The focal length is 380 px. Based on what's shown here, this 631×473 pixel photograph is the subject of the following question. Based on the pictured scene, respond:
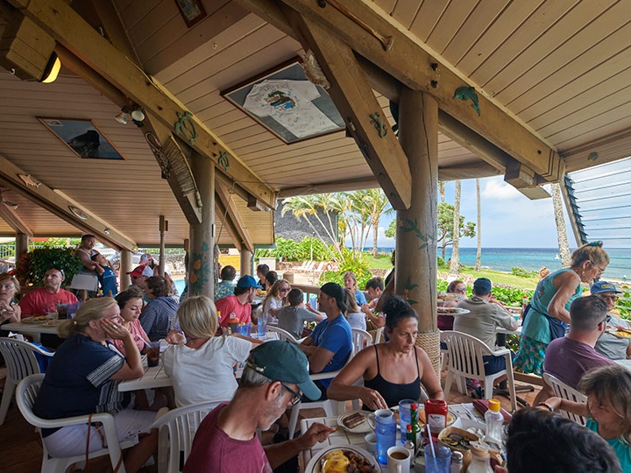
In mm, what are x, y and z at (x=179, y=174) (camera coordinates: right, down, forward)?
(-1597, -734, 4637)

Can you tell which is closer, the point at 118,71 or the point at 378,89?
the point at 378,89

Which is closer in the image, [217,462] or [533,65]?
[217,462]

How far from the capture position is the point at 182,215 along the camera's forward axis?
30.7ft

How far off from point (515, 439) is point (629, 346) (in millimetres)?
3532

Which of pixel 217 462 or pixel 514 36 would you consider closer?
pixel 217 462

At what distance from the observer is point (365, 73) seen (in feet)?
9.20

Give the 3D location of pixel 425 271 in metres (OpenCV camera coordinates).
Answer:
(0.81, 0.25, 2.69)

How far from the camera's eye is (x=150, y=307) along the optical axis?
4018 millimetres

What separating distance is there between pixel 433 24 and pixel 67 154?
6328 millimetres

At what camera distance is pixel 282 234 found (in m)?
34.5

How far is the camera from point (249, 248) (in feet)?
29.8

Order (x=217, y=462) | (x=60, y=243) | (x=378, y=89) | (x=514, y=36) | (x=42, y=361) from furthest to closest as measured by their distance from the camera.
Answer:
(x=60, y=243) → (x=42, y=361) → (x=378, y=89) → (x=514, y=36) → (x=217, y=462)

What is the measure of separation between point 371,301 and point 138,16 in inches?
167

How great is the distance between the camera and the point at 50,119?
217 inches

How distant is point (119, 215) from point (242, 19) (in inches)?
302

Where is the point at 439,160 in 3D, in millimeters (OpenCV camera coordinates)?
(1619, -984, 4769)

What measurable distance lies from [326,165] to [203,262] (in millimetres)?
2206

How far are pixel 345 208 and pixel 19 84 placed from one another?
21084 mm

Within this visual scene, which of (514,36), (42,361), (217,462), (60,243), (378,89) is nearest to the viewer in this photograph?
(217,462)

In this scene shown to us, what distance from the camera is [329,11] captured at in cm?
233

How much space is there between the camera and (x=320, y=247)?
84.7ft

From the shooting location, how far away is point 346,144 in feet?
15.7
